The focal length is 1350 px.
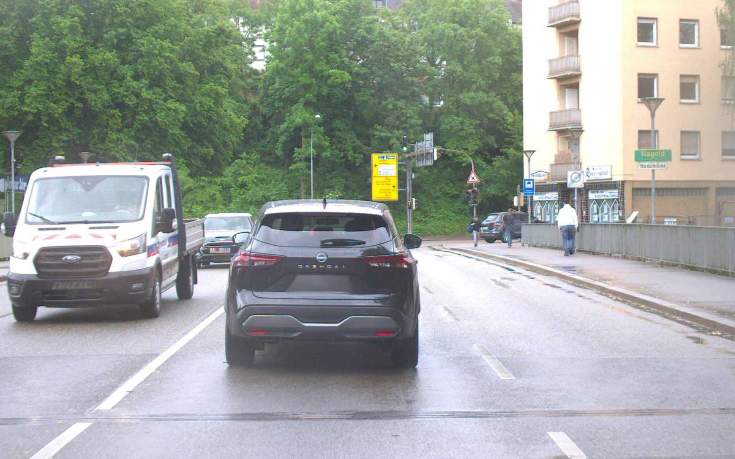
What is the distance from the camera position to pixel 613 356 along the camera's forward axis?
14378mm

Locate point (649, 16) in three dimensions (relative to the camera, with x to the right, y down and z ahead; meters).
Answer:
(14.30, -10.71, 68.51)

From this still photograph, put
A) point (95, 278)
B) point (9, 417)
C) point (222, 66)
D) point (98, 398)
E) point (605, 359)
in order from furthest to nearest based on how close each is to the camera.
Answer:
point (222, 66)
point (95, 278)
point (605, 359)
point (98, 398)
point (9, 417)

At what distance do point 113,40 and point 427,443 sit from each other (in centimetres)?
6598

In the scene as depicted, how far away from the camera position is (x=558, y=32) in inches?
2987

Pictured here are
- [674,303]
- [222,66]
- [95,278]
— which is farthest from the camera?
[222,66]

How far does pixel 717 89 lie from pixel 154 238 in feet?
183

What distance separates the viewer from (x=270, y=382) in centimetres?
1190

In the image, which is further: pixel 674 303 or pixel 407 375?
pixel 674 303

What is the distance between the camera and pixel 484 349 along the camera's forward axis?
578 inches

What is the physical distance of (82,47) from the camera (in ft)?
214

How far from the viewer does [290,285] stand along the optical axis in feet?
39.0

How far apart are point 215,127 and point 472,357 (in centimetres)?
5730

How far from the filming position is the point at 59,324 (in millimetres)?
18050

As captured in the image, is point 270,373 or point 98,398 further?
point 270,373

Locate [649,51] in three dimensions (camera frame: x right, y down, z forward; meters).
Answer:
(14.29, -8.97, 68.48)

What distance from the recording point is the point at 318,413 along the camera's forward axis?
10.3 metres

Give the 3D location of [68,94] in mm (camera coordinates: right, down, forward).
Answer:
(-14441, -6495, 65216)

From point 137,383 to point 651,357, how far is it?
18.1 ft

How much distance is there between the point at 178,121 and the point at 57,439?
5988cm

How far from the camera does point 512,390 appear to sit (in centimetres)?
1147

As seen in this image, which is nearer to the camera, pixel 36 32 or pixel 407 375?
pixel 407 375

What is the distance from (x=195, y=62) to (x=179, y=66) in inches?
106
